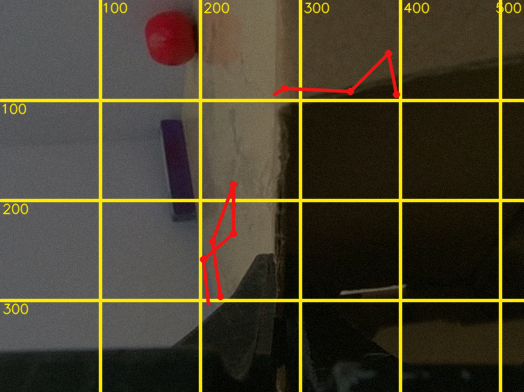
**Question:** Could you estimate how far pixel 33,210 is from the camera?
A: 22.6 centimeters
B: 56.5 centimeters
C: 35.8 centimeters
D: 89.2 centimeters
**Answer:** D

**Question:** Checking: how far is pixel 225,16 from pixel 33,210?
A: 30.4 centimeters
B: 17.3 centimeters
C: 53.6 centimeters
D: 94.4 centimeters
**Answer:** C

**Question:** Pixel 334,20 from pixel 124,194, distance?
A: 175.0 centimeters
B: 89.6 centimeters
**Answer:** B

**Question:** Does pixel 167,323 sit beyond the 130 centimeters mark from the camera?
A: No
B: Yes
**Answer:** A

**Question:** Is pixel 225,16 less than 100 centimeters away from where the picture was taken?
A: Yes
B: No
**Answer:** A

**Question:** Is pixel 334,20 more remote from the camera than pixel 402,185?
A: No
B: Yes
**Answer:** A

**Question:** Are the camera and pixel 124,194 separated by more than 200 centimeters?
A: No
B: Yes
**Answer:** A

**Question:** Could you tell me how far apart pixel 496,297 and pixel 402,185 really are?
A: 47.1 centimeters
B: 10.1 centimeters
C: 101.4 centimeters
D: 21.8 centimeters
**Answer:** B

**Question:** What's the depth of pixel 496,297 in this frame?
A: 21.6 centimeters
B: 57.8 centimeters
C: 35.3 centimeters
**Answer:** A

